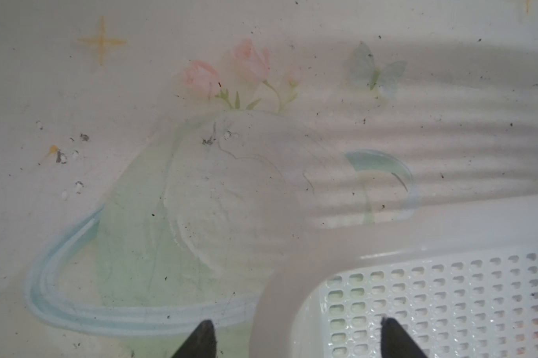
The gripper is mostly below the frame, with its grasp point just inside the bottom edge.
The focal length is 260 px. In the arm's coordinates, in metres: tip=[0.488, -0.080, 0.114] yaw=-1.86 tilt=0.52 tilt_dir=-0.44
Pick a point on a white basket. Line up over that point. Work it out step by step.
White basket: pixel (535, 291)
Spot straight below the gripper: (285, 268)
Offset right in the image ≈ 0.203 m
Offset up in the image ≈ -0.024 m
Image right, in the arm's axes = (cos(yaw), sin(yaw)) = (cos(-1.86), sin(-1.86)) = (-0.285, -0.958)
Image up, in the arm's axes = (-sin(yaw), cos(yaw)) = (0.958, -0.285)
Move = offset right × image right + offset up × image up = 0.203 × (-0.285, -0.958) + (-0.024) × (0.958, -0.285) = (-0.081, -0.188) m
Target = tip + move = (0.488, -0.080) + (-0.081, -0.188) = (0.407, -0.268) m
Distance to move = √((-0.081)² + (-0.188)²) = 0.205 m
Already lined up (within 0.02 m)? 0.205 ≥ 0.02, so no
